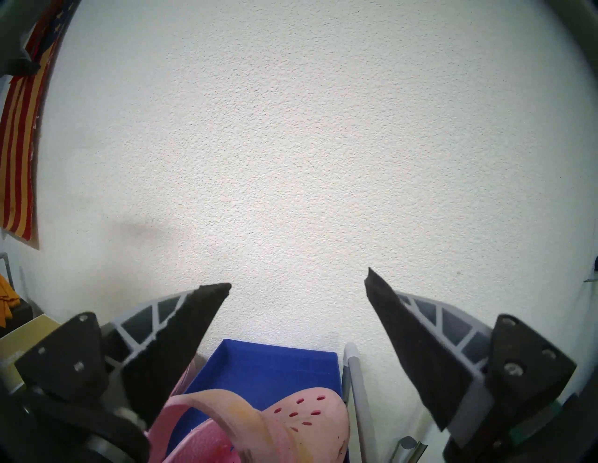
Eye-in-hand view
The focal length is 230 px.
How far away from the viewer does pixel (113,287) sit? 36cm.
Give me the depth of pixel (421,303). 8cm.
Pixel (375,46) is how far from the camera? 25cm.
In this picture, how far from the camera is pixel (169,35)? 28cm.
